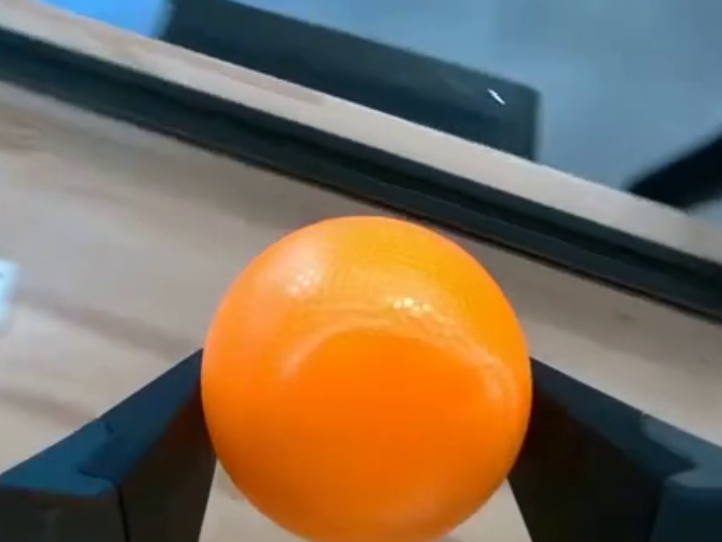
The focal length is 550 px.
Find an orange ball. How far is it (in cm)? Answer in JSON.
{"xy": [368, 367], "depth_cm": 7.2}
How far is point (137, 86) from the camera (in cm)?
25.6
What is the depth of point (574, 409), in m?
0.077
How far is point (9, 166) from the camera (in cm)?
25.7
